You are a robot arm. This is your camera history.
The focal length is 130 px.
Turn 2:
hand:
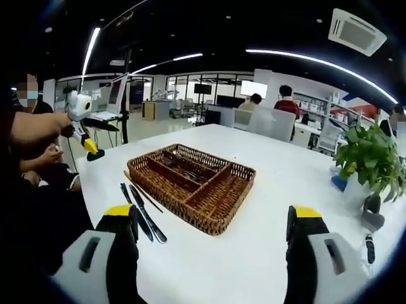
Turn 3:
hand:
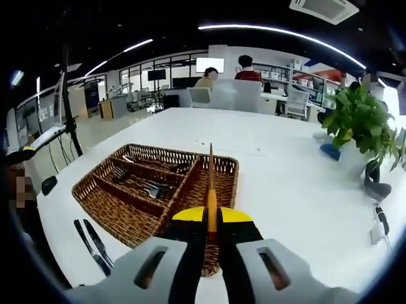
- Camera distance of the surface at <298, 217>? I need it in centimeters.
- Maybe 20.0 cm.
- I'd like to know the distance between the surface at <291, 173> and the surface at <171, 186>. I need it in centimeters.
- About 32.4 cm, straight-line.
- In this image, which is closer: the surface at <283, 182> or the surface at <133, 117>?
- The surface at <283, 182> sits closer.
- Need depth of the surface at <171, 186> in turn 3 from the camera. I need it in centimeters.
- Maybe 27.9 cm.
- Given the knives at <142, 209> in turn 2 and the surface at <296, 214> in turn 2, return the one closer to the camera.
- Looks like the surface at <296, 214> in turn 2.
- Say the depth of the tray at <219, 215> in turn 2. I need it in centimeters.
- Close to 28.5 cm.
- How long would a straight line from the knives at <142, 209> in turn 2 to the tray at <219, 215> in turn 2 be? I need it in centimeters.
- They're about 18.6 cm apart.
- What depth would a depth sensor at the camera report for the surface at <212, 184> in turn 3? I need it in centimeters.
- The surface at <212, 184> in turn 3 sits about 15.1 cm away.
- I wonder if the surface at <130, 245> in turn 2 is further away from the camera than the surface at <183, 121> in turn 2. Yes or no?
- No
